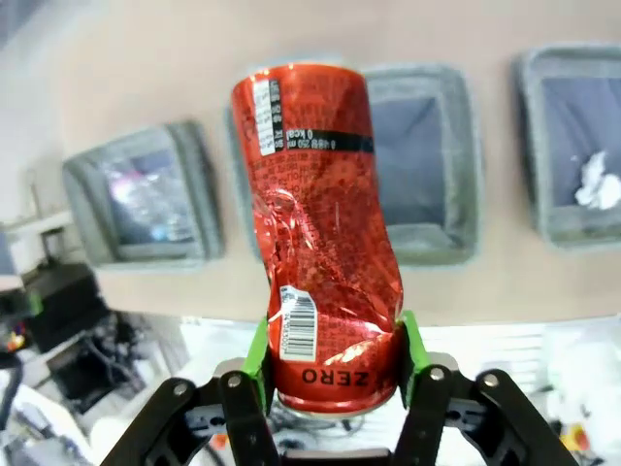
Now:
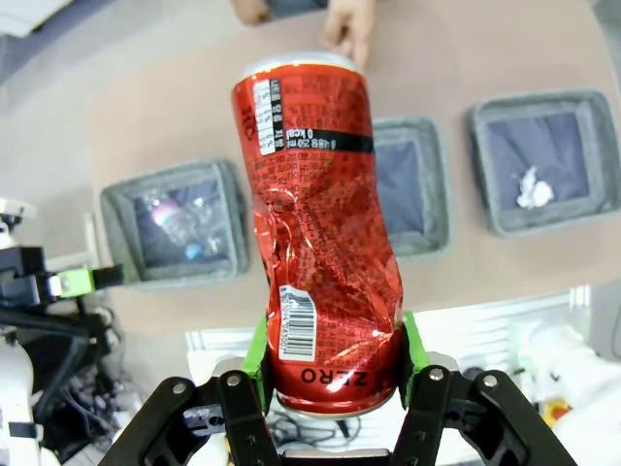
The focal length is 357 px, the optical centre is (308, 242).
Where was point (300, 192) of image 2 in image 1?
moved
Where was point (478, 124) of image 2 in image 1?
[530, 82]
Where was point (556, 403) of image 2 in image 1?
[580, 425]
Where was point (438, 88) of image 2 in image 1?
[474, 24]
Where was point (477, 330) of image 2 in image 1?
[505, 335]
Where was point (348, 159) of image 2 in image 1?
moved
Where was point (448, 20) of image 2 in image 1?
out of view
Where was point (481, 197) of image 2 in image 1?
[528, 185]
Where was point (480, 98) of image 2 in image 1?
[536, 44]
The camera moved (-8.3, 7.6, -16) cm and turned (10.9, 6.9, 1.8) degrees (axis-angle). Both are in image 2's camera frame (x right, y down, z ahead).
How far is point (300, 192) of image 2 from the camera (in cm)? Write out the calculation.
Match in image 1: it moved, so can't triangulate
Depth: about 11.1 cm
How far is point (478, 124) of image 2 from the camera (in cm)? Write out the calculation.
Match in image 1: (530, 82)
Lens distortion: too large to triangulate
Depth: about 48.7 cm
